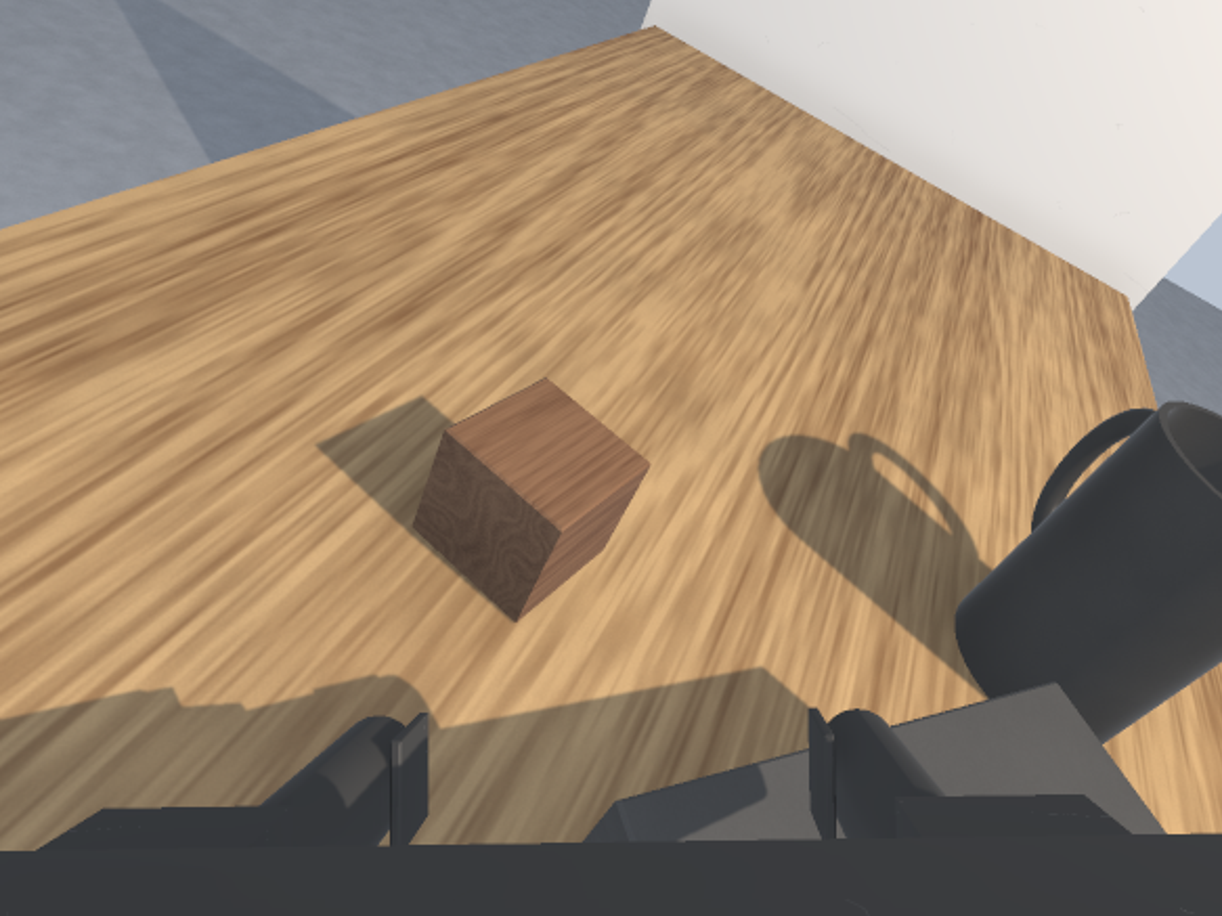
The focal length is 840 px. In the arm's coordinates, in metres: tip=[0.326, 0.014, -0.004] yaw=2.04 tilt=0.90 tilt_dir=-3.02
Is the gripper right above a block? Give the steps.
Block: at (527, 495)
Where the gripper would land if lowered straight down: (509, 904)
Gap right in the picture ≈ -0.020 m (measured parallel to the ground, though from here the point appears right of the landing spot)
Gap up in the picture ≈ 0.084 m
Picture right, in the arm's axes = (cos(yaw), sin(yaw)) = (cos(2.04), sin(2.04)) = (-0.452, 0.892)
Picture up, in the arm's axes = (-sin(yaw), cos(yaw)) = (-0.892, -0.452)
Move = gap right × picture right + gap up × picture up = -0.020 × (-0.452, 0.892) + 0.084 × (-0.892, -0.452) = (-0.066, -0.056) m
New position = tip + move = (0.326, 0.014) + (-0.066, -0.056) = (0.260, -0.042) m
Length of the move = √((-0.066)² + (-0.056)²) = 0.087 m
Lined up (within 0.02 m)? 0.087 ≥ 0.02, so no
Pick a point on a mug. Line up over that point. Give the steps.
Mug: at (1149, 564)
Where the gripper would land if lowered straight down: (509, 904)
Gap right in the picture ≈ 0.170 m
Gap up in the picture ≈ 0.093 m
Picture right, in the arm's axes = (cos(yaw), sin(yaw)) = (cos(2.04), sin(2.04)) = (-0.452, 0.892)
Picture up, in the arm's axes = (-sin(yaw), cos(yaw)) = (-0.892, -0.452)
Move = gap right × picture right + gap up × picture up = 0.170 × (-0.452, 0.892) + 0.093 × (-0.892, -0.452) = (-0.160, 0.110) m
New position = tip + move = (0.326, 0.014) + (-0.160, 0.110) = (0.166, 0.124) m
Length of the move = √((-0.160)² + 0.110²) = 0.194 m
Lined up before the move (within 0.02 m)? 0.194 ≥ 0.02, so no
